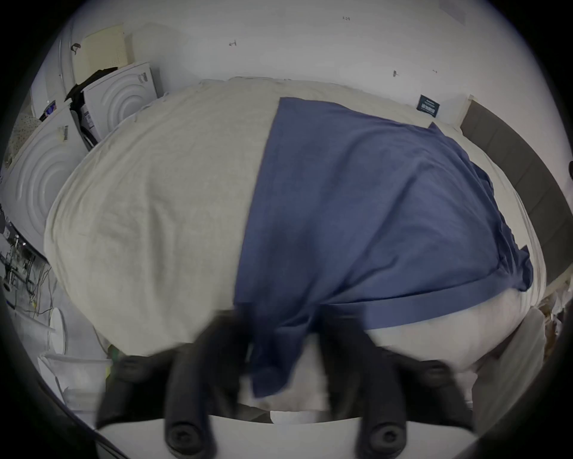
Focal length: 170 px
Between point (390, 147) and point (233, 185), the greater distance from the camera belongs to point (390, 147).
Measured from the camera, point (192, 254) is fourteen centimetres away.
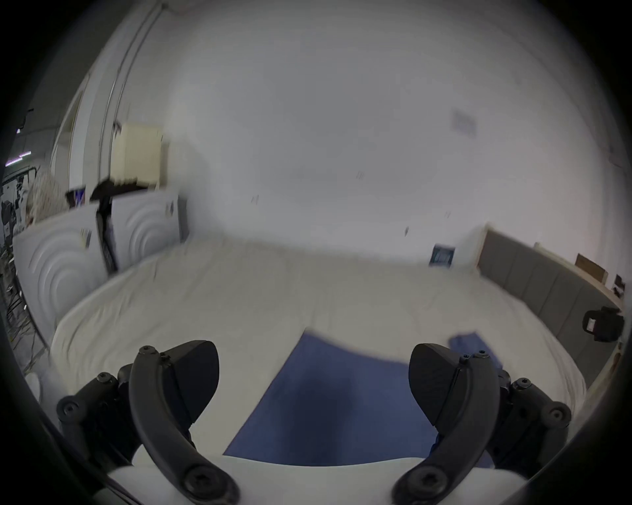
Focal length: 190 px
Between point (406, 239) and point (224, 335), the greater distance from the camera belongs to point (406, 239).
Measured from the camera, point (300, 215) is one hundred thirteen centimetres away.
